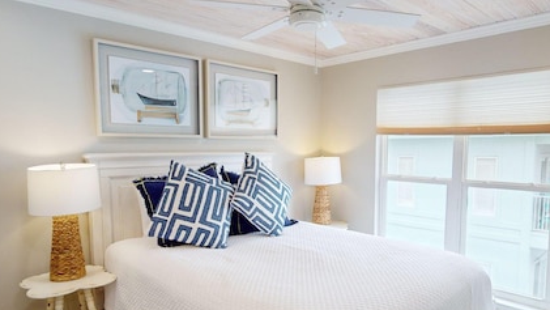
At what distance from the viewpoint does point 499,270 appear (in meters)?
2.89

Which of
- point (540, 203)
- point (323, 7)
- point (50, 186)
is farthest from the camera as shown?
point (540, 203)

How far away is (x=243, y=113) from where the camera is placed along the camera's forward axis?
3.50m

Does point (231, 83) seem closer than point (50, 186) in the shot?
No

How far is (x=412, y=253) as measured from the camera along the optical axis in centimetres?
211

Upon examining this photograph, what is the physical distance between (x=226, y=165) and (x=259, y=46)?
1.15m

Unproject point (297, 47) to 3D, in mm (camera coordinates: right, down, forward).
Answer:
(222, -997, 3635)

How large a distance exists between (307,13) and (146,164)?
169cm

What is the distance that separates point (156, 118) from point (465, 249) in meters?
2.74

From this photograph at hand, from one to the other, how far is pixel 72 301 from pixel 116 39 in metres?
1.81

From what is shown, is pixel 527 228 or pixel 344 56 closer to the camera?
pixel 527 228

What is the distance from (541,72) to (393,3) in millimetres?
1225

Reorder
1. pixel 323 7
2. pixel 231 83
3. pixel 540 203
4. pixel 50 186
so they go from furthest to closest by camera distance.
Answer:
pixel 231 83 > pixel 540 203 > pixel 50 186 > pixel 323 7

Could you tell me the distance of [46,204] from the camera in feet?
7.04

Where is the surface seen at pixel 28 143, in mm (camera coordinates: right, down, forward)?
(-1511, -63, 2475)

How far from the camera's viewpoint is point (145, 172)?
2862mm

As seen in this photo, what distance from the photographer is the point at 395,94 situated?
350 cm

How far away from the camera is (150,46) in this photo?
2.96 metres

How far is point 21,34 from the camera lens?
2.46m

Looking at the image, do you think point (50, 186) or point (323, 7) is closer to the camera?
point (323, 7)

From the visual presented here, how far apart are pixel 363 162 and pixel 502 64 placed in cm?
148

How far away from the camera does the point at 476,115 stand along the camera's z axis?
9.70ft

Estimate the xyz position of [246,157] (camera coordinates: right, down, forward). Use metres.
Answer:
(-0.21, 0.03, 2.90)
